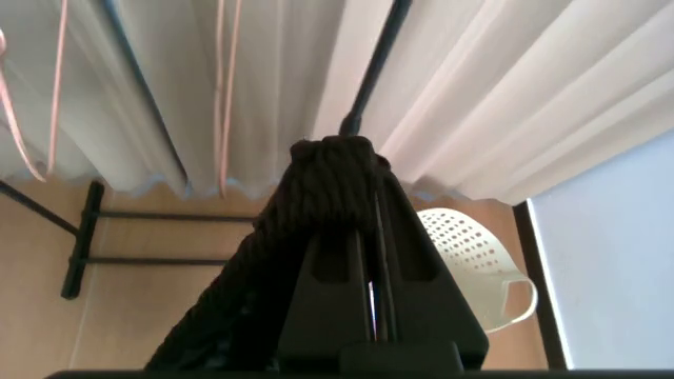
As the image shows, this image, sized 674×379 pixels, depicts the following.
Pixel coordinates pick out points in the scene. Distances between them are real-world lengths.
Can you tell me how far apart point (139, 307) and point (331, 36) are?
1.053 m

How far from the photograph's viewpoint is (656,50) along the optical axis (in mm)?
684

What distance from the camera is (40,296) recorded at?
1.081 m

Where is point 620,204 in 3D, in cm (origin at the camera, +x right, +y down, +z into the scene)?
(89.9, 4.6, 107.5)

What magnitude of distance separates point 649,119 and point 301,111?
0.941 meters

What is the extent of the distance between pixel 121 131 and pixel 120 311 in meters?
0.588

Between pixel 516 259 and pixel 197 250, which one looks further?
pixel 516 259

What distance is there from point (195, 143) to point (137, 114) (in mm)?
190

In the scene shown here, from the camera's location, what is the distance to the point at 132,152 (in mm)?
1080

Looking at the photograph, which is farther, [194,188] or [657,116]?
[194,188]

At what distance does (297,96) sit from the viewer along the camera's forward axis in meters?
0.845

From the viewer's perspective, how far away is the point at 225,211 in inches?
51.64

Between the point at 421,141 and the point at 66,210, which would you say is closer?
the point at 421,141

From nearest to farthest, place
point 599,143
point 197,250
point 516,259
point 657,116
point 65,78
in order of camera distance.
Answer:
point 65,78 → point 657,116 → point 599,143 → point 197,250 → point 516,259

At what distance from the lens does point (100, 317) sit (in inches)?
42.98

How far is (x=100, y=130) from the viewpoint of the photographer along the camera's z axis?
92.7 centimetres

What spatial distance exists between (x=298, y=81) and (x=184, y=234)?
769 mm

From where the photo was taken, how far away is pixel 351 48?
650mm

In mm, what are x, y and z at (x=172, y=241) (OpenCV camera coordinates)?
(-591, 185, 1227)

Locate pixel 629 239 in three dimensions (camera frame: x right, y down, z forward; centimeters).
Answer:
(89.9, 15.2, 104.5)

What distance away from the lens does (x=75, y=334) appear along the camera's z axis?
1060 millimetres

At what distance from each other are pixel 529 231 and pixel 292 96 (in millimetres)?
1173

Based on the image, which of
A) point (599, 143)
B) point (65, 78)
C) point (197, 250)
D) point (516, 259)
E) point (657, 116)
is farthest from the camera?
point (516, 259)
